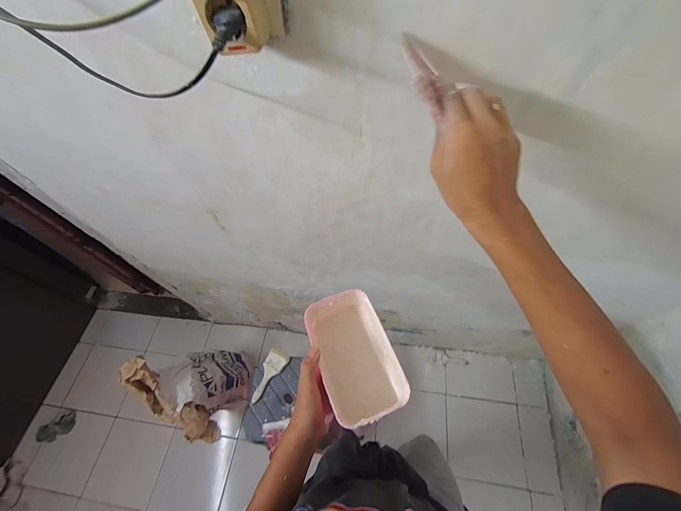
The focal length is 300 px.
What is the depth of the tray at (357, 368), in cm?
47.3
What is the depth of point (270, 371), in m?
1.000
